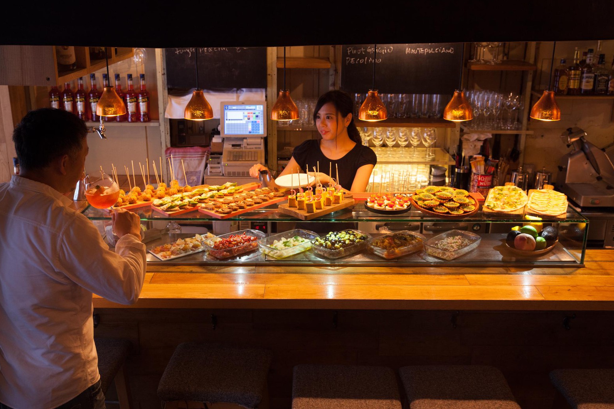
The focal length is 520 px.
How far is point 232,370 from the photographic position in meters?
2.25

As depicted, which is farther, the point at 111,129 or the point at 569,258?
the point at 111,129

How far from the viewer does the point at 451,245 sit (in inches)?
108

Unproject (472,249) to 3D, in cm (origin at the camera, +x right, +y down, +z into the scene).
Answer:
(87, 24, 276)

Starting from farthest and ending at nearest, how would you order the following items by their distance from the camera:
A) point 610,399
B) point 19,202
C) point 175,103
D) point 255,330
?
point 175,103 > point 255,330 > point 610,399 > point 19,202

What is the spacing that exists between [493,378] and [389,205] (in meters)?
0.98

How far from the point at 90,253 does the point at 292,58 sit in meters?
3.66

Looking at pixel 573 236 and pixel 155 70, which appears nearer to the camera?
pixel 573 236

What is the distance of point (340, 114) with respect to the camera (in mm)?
3749

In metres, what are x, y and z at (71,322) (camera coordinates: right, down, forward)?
(-0.82, 0.41, 1.83)

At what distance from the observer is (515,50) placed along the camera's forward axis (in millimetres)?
5044

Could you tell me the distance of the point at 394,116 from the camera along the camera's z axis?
16.2 feet

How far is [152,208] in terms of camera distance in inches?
108

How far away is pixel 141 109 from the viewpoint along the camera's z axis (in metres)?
5.02

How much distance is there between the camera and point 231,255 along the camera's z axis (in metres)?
2.71

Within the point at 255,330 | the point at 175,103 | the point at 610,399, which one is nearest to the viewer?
the point at 610,399

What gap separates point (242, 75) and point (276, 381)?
298 centimetres

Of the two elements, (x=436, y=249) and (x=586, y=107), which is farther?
(x=586, y=107)

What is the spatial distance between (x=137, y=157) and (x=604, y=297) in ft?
14.7

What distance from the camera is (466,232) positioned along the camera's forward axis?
2879 millimetres

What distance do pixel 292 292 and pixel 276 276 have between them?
0.18m

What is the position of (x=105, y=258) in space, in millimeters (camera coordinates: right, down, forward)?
(-653, 176, 1698)

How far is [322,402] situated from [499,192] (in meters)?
1.49
